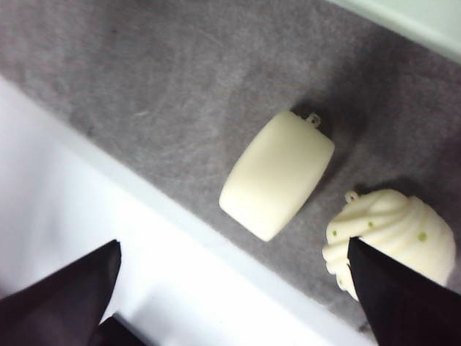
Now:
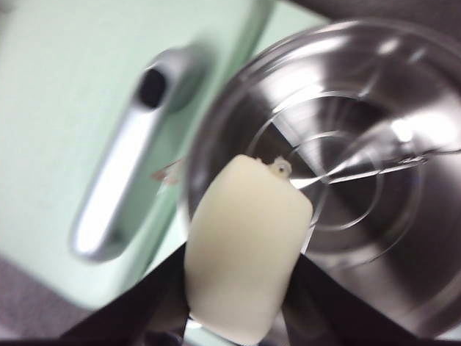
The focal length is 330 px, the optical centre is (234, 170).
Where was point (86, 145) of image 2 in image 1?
out of view
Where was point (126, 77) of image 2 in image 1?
out of view
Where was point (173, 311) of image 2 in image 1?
on the gripper
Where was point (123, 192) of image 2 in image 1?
out of view
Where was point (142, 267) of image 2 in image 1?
out of view
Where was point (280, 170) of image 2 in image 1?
moved
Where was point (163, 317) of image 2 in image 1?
on the gripper
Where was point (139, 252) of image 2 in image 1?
out of view
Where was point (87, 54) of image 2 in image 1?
out of view
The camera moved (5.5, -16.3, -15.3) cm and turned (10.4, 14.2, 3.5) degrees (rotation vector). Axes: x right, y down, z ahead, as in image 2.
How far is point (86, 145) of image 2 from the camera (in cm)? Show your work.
In image 1: out of view, so can't triangulate
Estimated depth ≈ 22.3 cm
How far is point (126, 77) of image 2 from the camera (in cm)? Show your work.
In image 1: out of view, so can't triangulate
Estimated depth ≈ 21.3 cm
